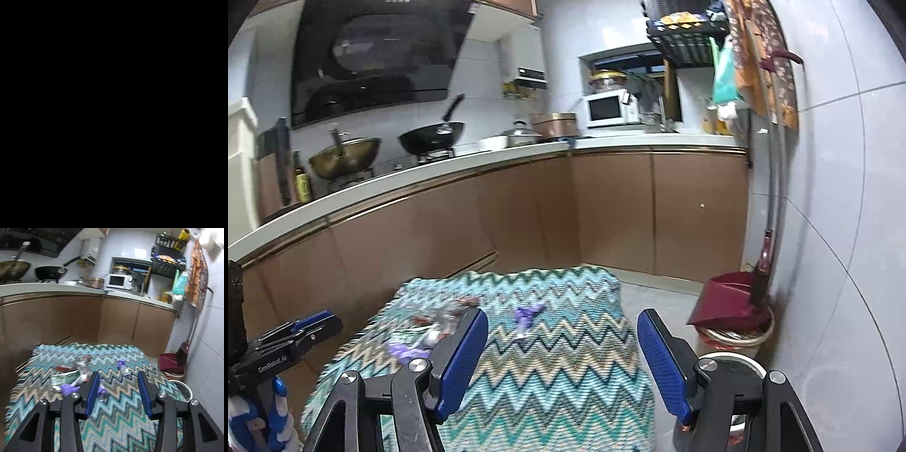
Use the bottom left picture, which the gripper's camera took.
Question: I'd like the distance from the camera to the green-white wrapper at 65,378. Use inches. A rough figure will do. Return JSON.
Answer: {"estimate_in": 14}

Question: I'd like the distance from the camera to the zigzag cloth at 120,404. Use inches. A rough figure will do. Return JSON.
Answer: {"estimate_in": 12}

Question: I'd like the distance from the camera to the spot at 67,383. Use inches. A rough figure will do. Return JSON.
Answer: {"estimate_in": 13}

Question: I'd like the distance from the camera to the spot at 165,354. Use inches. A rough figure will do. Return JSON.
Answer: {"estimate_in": 40}

